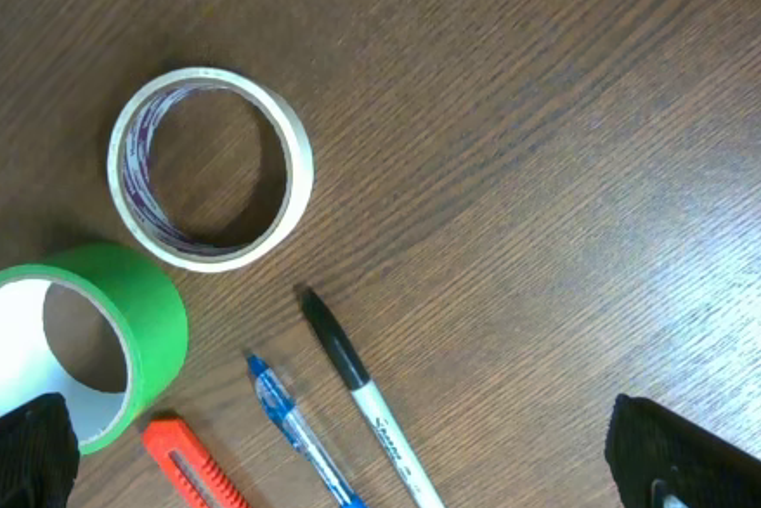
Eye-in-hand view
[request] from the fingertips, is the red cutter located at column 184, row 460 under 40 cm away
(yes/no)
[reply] yes
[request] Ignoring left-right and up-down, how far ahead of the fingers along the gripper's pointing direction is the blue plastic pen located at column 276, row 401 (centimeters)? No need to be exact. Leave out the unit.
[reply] 14
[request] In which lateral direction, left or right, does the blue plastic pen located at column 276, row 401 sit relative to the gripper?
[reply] left
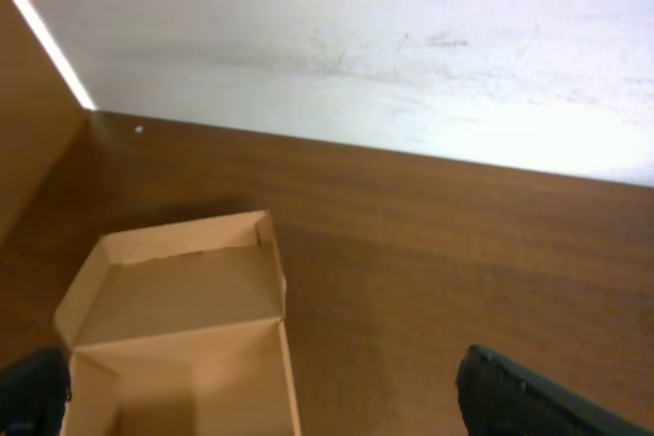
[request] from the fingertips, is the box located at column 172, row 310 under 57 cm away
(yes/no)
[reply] yes
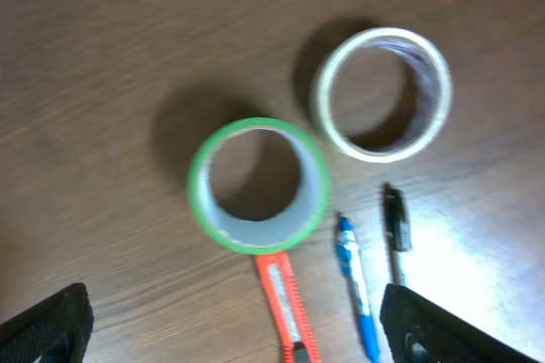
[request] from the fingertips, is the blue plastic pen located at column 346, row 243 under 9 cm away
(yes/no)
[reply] no
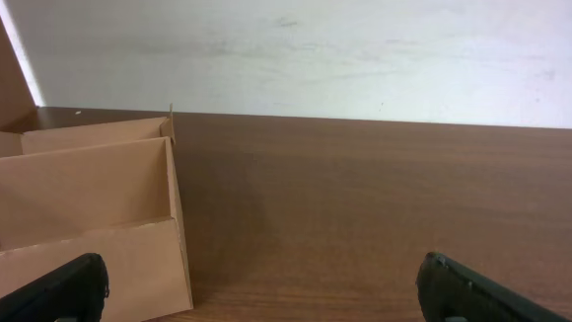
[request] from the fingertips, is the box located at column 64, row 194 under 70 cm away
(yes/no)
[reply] yes
